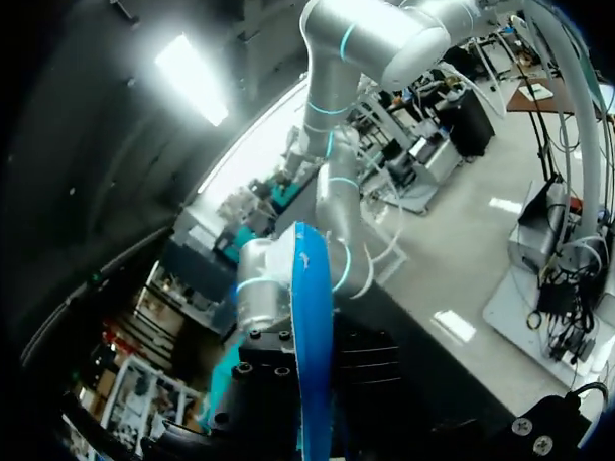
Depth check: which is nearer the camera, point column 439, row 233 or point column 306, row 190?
point column 439, row 233
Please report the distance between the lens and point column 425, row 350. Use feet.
1.1 feet
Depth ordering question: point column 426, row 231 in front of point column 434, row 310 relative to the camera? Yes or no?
no
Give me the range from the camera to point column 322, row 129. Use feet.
1.4 feet
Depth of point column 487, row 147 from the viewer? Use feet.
4.5 feet
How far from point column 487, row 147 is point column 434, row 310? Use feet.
5.3 feet
